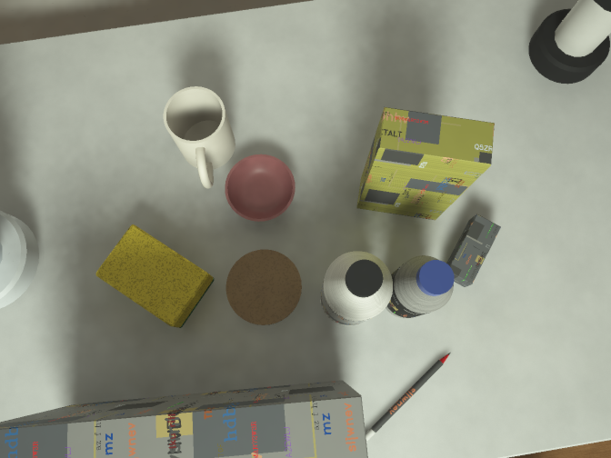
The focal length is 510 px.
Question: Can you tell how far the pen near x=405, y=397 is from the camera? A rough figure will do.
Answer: Approximately 55cm

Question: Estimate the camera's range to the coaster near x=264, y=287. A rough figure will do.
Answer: Approximately 58cm

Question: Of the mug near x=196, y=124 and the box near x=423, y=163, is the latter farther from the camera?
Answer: No

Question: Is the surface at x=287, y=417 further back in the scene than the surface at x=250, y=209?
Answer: No

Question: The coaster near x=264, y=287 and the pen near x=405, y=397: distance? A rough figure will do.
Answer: Approximately 19cm

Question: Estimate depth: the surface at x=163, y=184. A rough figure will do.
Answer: Approximately 61cm

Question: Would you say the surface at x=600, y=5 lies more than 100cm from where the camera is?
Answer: No

